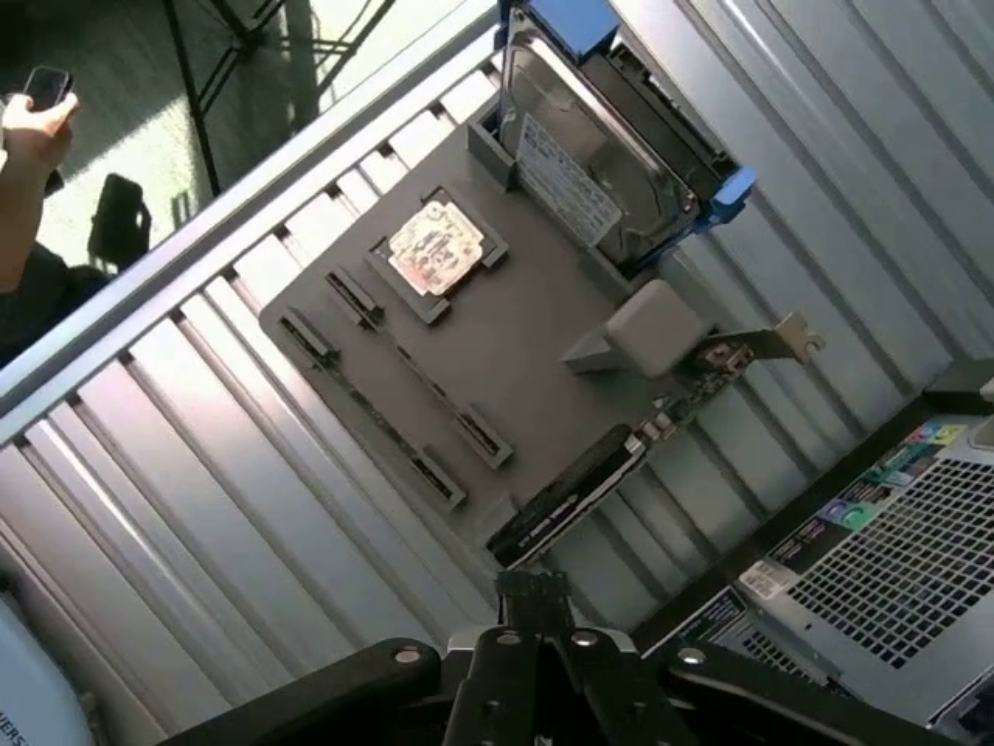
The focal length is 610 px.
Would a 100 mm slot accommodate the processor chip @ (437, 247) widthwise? Yep.
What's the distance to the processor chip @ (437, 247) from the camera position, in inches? 13.7
